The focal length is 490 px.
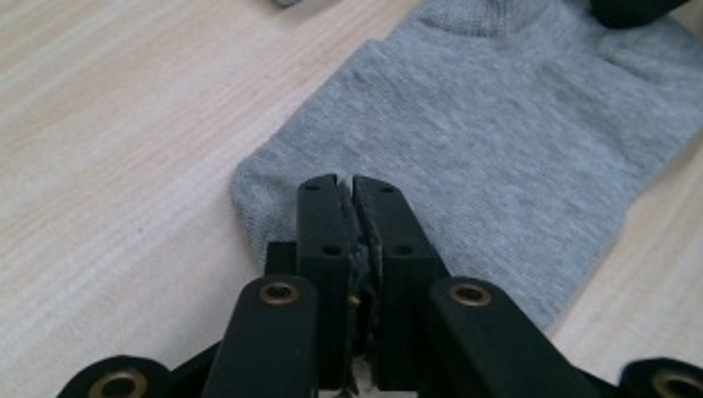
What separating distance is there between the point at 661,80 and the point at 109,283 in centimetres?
15.8

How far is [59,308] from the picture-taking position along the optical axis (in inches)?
3.95

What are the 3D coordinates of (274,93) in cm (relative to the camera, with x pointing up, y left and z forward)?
(2.9, 2.2, 13.5)

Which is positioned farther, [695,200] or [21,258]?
[695,200]

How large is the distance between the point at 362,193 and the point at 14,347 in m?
0.079

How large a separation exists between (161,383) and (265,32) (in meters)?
0.113

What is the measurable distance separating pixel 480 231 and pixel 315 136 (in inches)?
1.66

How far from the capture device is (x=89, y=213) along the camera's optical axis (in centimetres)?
11.1

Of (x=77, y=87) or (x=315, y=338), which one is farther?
(x=77, y=87)

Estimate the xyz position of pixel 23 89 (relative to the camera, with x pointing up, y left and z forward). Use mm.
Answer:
(30, 89, 124)

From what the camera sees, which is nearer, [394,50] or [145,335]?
[145,335]

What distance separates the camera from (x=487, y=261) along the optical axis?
0.100 m

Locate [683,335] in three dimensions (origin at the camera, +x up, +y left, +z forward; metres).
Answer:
(-0.031, -0.075, 0.119)

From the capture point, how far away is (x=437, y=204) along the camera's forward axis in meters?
0.105

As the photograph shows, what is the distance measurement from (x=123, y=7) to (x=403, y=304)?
4.91 inches

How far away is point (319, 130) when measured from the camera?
0.117 metres

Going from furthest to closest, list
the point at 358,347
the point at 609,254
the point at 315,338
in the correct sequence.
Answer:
1. the point at 609,254
2. the point at 358,347
3. the point at 315,338

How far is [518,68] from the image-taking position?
14.8 centimetres

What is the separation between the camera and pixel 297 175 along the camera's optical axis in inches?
4.17

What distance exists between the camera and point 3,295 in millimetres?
100

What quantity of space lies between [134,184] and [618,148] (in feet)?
0.419

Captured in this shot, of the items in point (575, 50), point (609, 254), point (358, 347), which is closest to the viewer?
point (358, 347)

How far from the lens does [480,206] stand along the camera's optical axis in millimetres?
107
